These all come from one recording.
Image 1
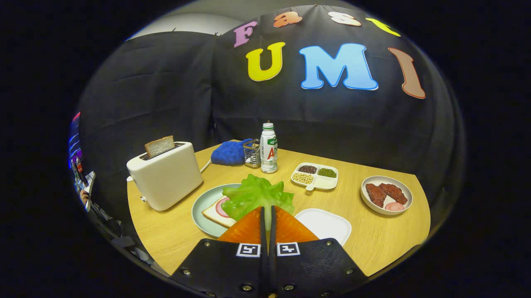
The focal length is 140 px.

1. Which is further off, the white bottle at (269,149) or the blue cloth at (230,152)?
blue cloth
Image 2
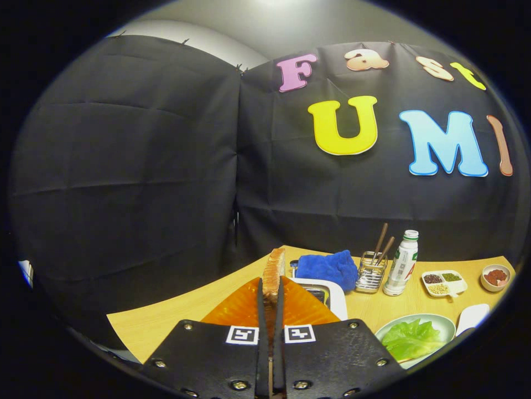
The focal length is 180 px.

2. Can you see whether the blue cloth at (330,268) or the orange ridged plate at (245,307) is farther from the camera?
blue cloth
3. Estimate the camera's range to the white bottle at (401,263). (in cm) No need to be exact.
32
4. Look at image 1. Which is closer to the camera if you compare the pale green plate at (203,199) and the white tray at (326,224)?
white tray
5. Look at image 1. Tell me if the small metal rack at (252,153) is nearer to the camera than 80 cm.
Yes.
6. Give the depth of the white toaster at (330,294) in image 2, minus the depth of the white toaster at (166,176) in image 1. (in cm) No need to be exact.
-9
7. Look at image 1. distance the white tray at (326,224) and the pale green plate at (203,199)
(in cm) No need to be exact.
33
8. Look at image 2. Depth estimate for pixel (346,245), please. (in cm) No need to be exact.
68
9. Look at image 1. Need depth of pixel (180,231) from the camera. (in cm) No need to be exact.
23
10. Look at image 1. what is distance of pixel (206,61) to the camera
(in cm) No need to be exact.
89
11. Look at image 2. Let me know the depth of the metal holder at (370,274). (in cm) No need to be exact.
40
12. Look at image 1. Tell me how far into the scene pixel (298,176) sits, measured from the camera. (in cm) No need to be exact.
46
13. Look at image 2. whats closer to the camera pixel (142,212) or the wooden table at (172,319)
wooden table at (172,319)
